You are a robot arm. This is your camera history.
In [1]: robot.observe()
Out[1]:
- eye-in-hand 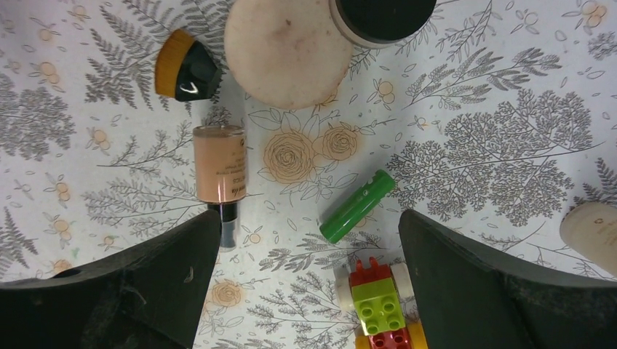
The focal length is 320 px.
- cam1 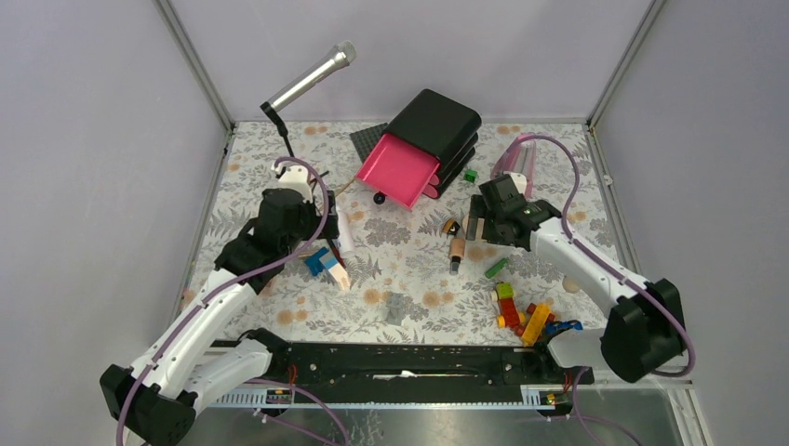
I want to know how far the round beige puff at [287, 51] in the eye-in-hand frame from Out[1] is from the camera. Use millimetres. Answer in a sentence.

It's roughly 214 millimeters from the lens.

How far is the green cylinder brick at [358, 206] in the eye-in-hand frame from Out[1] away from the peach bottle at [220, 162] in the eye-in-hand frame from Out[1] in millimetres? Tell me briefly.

About 105 millimeters, straight-line.

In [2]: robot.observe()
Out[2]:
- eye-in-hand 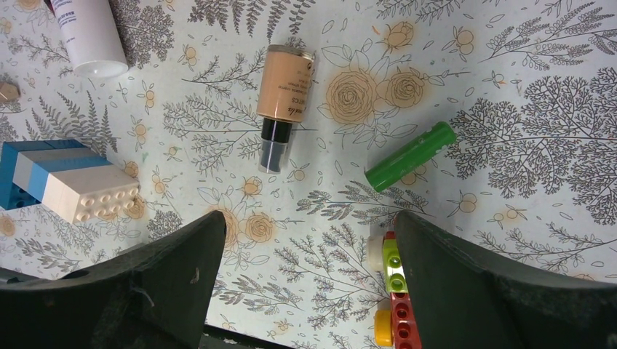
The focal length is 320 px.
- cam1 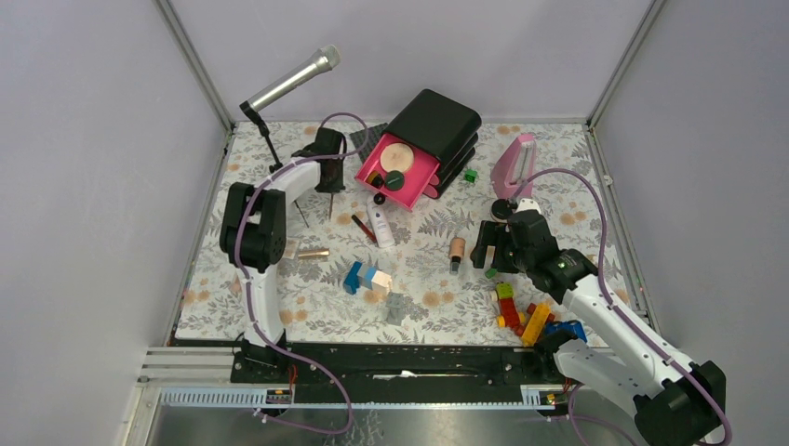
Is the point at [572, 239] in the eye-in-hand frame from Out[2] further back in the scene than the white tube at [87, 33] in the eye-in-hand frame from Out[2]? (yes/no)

no

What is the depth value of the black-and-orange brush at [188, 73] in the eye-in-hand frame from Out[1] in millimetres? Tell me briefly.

Maybe 210 millimeters.

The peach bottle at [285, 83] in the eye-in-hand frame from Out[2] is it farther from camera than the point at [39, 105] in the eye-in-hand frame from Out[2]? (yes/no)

no

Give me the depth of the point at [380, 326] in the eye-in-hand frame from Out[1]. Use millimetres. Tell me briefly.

Maybe 232 millimeters.

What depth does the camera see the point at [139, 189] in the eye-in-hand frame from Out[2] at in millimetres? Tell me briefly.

Somewhere near 327 millimeters.

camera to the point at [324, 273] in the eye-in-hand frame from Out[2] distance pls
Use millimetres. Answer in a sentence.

It's roughly 278 millimeters from the lens.

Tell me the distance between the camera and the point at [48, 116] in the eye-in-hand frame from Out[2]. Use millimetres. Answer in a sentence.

It's about 350 millimeters away.

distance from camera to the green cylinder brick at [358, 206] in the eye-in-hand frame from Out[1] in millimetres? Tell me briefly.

Estimated at 239 millimeters.

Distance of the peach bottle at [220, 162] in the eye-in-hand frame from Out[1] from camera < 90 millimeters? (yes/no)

no

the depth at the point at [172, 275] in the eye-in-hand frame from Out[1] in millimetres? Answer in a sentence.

The depth is 98 millimeters.

